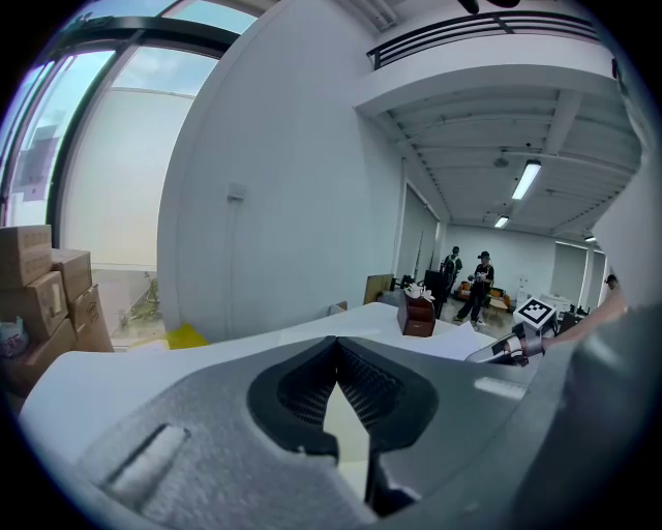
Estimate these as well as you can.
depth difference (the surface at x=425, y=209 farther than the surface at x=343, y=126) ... 229.5 cm
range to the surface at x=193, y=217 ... 60.2 cm
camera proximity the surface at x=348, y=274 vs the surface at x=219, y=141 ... the surface at x=219, y=141
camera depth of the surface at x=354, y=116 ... 117.9 cm
